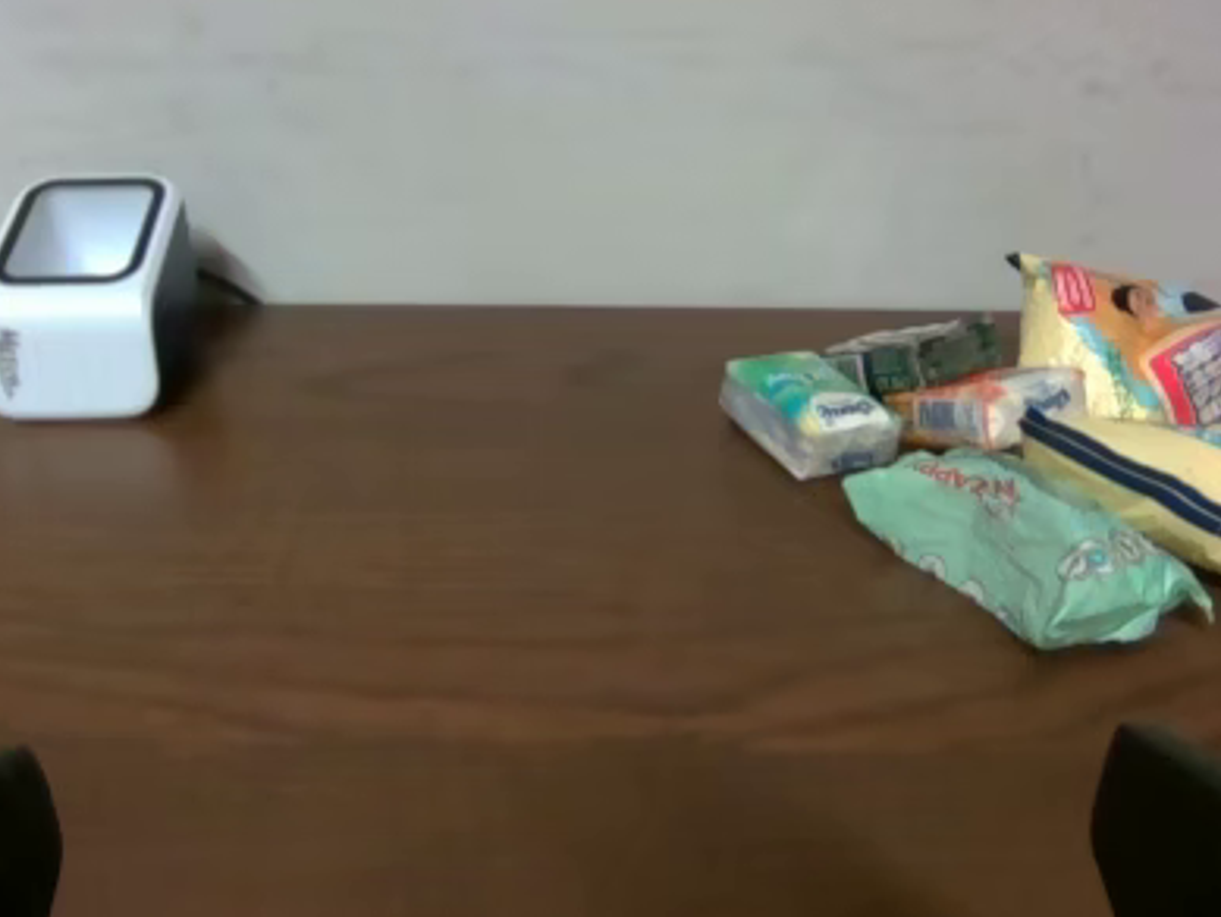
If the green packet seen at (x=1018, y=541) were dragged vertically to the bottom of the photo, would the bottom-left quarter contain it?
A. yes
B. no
B. no
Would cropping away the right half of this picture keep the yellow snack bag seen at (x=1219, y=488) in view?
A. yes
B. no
B. no
